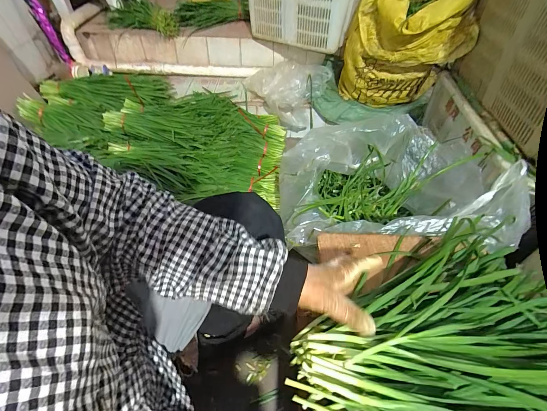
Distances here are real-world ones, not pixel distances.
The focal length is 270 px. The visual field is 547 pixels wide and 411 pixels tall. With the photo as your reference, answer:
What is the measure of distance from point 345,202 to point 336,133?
194mm

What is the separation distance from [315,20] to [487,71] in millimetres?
591

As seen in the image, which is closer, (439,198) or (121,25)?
(439,198)

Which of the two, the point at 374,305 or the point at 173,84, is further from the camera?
the point at 173,84

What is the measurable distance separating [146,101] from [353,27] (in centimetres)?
86.8

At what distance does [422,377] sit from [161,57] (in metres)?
1.569

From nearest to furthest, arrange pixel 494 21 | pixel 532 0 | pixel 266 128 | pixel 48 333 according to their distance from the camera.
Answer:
1. pixel 48 333
2. pixel 532 0
3. pixel 494 21
4. pixel 266 128

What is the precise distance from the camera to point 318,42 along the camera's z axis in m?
1.029

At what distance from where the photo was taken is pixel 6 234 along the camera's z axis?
16.1 centimetres

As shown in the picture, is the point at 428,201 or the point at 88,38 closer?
the point at 428,201

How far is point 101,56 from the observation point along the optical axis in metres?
1.394

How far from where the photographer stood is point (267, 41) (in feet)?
3.993

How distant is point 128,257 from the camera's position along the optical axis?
30.3cm

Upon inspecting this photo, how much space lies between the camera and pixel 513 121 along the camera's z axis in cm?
65.6

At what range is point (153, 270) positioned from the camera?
0.293 meters

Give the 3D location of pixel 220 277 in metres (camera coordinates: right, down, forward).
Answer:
(-0.055, 0.075, 0.281)

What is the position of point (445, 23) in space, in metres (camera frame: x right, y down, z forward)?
(0.489, -0.516, 0.767)

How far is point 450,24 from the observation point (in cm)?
77.8

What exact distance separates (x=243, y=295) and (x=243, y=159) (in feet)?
2.345

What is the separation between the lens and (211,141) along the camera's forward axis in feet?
3.297

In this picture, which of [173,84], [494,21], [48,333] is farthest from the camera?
[173,84]

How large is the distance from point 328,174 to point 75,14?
5.386 feet

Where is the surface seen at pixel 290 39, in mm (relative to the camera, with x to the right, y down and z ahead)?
(71, -701, 1142)
